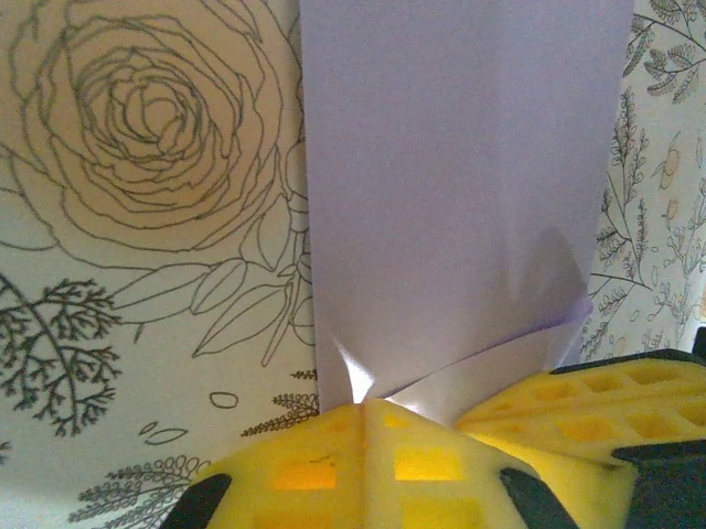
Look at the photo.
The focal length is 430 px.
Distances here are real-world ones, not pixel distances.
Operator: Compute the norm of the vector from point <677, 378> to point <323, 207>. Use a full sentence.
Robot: Measured point to point, point <677, 378> and point <323, 207> are 9.5 centimetres apart.
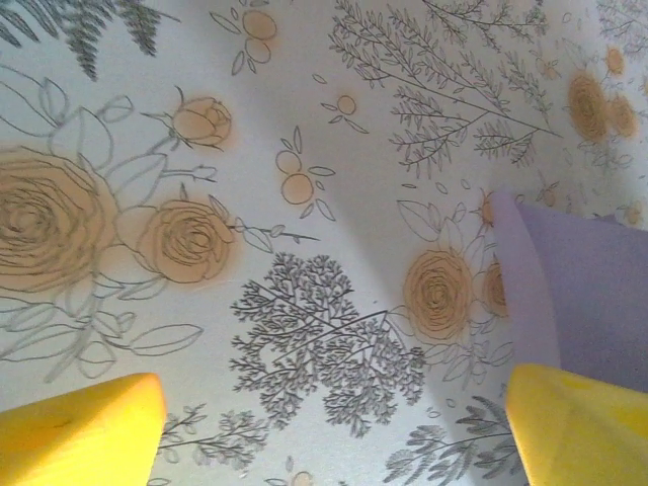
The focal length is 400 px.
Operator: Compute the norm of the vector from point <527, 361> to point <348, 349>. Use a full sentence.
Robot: Measured point to point, point <527, 361> and point <348, 349> are 10.3 centimetres apart.
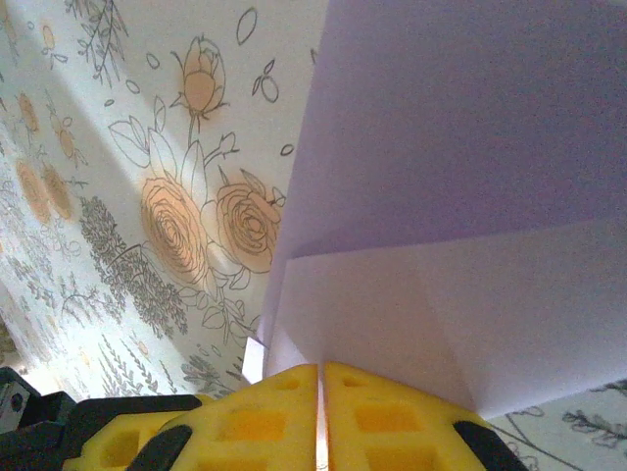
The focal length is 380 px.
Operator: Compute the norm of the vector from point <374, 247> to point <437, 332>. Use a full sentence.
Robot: Measured point to point, point <374, 247> and point <437, 332> are 2.0 centimetres apart.
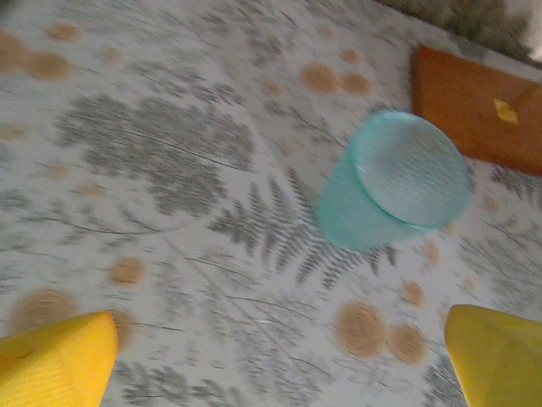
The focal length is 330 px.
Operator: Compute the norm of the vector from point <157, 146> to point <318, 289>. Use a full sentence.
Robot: Measured point to point, point <157, 146> and point <318, 289> are 17.3 centimetres apart.
